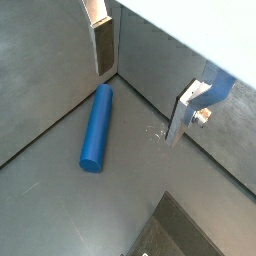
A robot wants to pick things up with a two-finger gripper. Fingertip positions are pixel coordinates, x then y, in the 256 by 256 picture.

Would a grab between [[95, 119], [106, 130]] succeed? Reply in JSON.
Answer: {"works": false, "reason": "too_narrow"}

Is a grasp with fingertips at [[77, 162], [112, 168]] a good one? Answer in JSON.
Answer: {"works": false, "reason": "off_balance"}

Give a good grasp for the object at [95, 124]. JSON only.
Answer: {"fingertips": [[86, 126], [113, 130]]}

